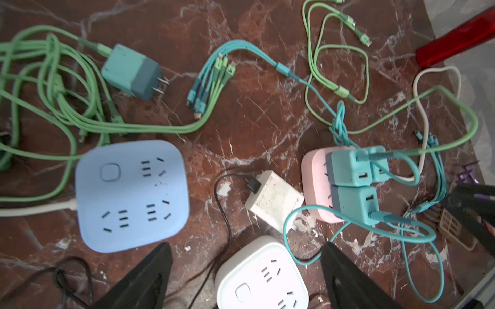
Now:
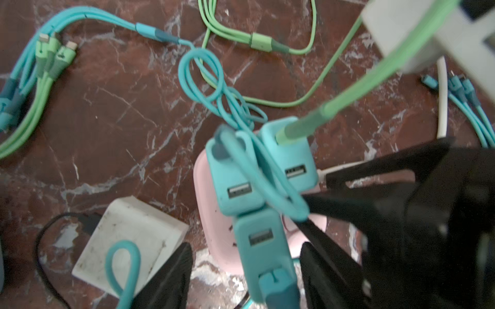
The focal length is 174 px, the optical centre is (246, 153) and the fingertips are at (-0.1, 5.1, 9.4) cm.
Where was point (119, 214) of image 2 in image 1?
[276, 179]
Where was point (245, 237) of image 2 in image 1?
[364, 196]
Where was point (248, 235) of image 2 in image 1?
[365, 195]
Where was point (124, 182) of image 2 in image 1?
[258, 161]
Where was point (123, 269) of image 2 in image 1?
[278, 209]
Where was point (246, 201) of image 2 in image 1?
[365, 181]
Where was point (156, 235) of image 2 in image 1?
[294, 194]
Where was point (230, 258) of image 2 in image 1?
[328, 213]
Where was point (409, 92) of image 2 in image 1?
[408, 138]
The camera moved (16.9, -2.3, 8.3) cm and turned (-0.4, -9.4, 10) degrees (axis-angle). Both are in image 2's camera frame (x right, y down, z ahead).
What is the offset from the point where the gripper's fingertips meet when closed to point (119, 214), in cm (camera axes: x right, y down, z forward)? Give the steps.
In image 1: (276, 179)
Lens distortion: small
Corrected for the turn = (276, 179) rotated by (0.4, 9.4, -10) degrees = (311, 171)
Disparity in x = 311 - 119 = 192 px
Pixels from centre = 311 - 246 = 65 px
Depth = (focal length * move right - pixels from centre * move ahead) / disparity = (174 * 16.9 - 65 * 8.3) / 192 = (2940.6 - 539.5) / 192 = 2401.1 / 192 = 12.5 cm
Right of the camera ≈ -9.2 cm
Down from the camera ≈ 4.1 cm
Offset = (right, down, depth) - fingertips = (-9.2, 4.1, 12.5) - (-0.1, 5.1, 9.4) = (-9.1, -1.0, 3.1) cm
Is that point where the fingertips would close? no
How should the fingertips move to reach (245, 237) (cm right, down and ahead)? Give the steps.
In image 1: (364, 196)
Lens distortion: small
Corrected for the turn = (364, 196) rotated by (0.4, 9.4, -10) degrees = (418, 174)
Disparity in x = 418 - 245 = 173 px
Pixels from centre = 418 - 246 = 172 px
Depth = (focal length * move right - pixels from centre * move ahead) / disparity = (174 * 16.9 - 172 * 8.3) / 173 = (2940.6 - 1427.6) / 173 = 1513 / 173 = 8.7 cm
Right of the camera ≈ 0.0 cm
Down from the camera ≈ 3.9 cm
Offset = (right, down, depth) - fingertips = (0.0, 3.9, 8.7) - (-0.1, 5.1, 9.4) = (0.1, -1.2, -0.7) cm
Is that point where the fingertips would close? maybe
